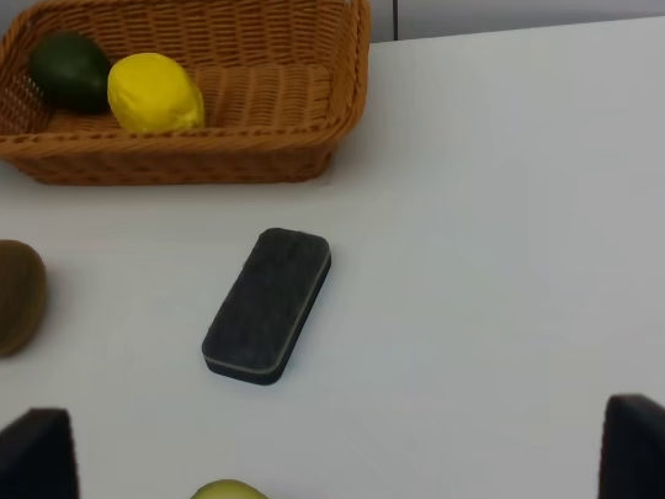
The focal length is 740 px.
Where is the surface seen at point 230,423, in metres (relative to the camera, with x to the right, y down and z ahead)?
(-0.059, 0.101, 0.429)

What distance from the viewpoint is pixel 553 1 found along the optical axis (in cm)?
68.6

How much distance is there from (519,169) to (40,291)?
344 millimetres

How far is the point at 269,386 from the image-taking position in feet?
1.453

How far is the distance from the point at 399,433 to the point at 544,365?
0.095 m

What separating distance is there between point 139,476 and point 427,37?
0.490m

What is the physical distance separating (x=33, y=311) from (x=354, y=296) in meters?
0.205

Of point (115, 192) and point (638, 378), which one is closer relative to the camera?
point (638, 378)

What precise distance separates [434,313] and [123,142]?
0.239m

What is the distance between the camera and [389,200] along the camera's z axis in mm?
539

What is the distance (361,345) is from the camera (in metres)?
0.457

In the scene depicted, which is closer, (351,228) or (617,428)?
(617,428)

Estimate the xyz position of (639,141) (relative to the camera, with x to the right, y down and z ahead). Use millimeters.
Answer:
(226, -80, 558)

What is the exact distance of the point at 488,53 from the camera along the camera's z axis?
649 millimetres

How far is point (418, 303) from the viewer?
1.556ft

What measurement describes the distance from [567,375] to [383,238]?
0.152 m

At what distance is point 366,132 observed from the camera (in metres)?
0.594

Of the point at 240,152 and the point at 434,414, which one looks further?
the point at 240,152

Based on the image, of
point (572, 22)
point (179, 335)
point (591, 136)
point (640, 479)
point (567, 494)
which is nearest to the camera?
point (640, 479)

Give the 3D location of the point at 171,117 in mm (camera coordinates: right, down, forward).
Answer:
(-119, -98, 549)

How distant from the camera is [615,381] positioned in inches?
16.81

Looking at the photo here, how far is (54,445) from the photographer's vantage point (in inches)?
4.31

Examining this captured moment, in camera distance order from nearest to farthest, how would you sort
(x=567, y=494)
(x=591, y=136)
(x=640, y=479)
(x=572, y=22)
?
(x=640, y=479) → (x=567, y=494) → (x=591, y=136) → (x=572, y=22)
